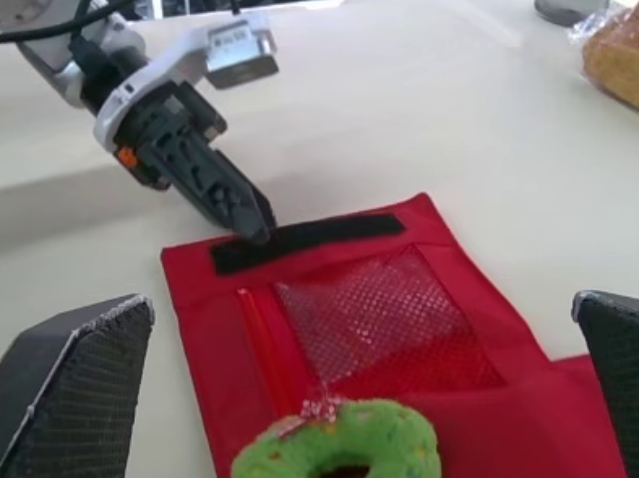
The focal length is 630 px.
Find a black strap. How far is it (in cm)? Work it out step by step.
Location: (234, 256)
Edges: (214, 260), (396, 217)
Apparent size = √((396 - 214)² + (260 - 217)²) = 187 px
Real size ≈ 12.0 cm
Depth = focal length × real size / apparent size = 630 × 12.0 / 187 = 40.4 cm
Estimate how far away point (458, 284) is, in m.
0.36
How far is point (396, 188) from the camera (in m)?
0.44
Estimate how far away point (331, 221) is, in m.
0.41
